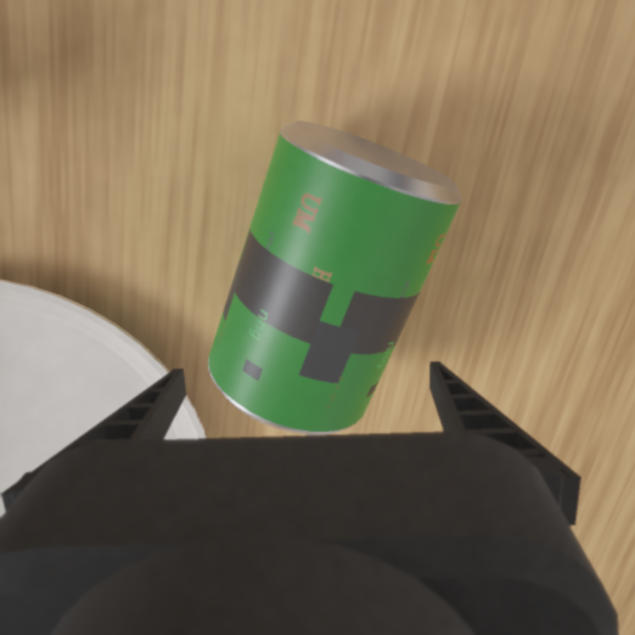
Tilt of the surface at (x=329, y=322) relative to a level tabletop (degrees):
2
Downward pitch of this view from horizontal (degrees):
65
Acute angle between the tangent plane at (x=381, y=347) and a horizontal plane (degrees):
45
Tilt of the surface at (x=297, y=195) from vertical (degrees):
50
